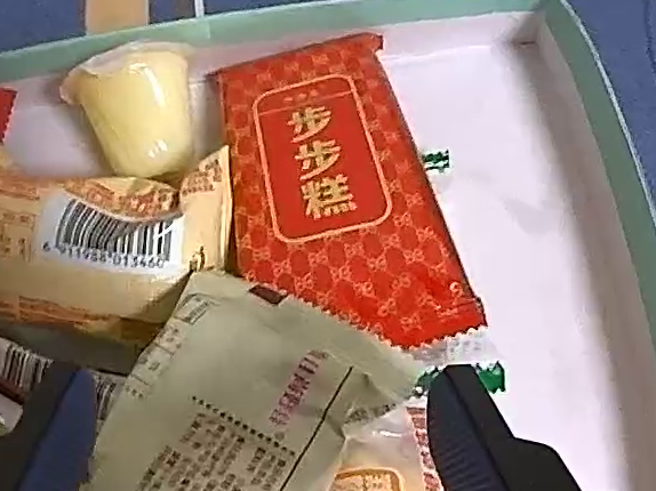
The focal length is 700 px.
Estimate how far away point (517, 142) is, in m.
0.23
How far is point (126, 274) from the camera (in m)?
0.18
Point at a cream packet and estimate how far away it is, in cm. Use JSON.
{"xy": [232, 472], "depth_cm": 14.2}
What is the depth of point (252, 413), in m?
0.15
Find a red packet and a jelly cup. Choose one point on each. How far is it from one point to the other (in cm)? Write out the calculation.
Red packet: at (335, 186), depth ~ 19.5 cm
Jelly cup: at (129, 106), depth ~ 21.5 cm
Offset across the image ~ 6.6 cm
Depth offset = 21.5 - 19.5 = 2.0 cm
Straight-line distance = sqrt(offset across the image**2 + depth offset**2) = sqrt(6.6**2 + 2.0**2) = 6.9 cm
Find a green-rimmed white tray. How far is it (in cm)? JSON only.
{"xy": [632, 186], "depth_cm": 19.4}
